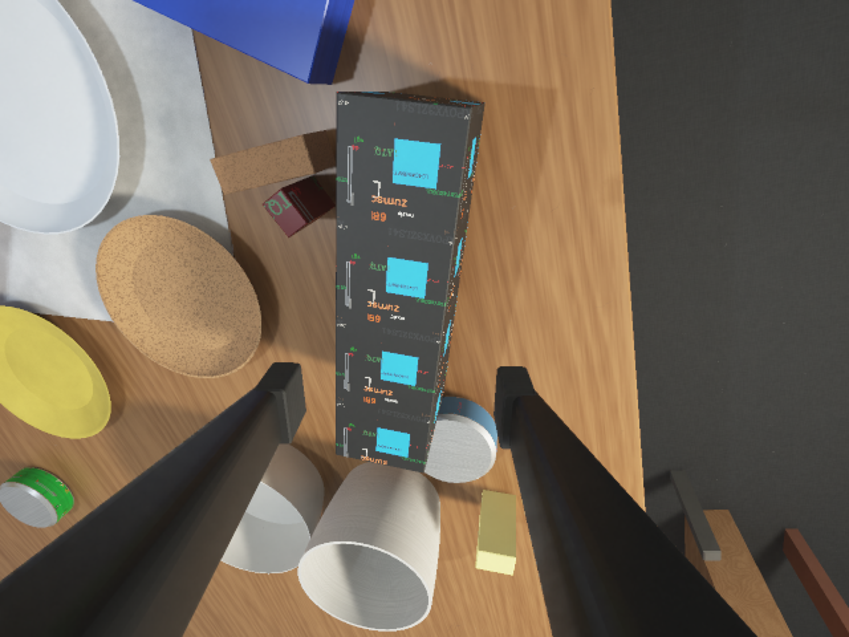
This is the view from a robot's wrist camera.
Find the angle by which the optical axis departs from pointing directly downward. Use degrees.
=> 29
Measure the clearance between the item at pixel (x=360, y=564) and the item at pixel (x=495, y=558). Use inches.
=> 1.5
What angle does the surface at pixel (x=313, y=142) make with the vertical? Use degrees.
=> 0
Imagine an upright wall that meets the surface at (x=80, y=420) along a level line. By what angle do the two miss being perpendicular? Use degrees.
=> 22
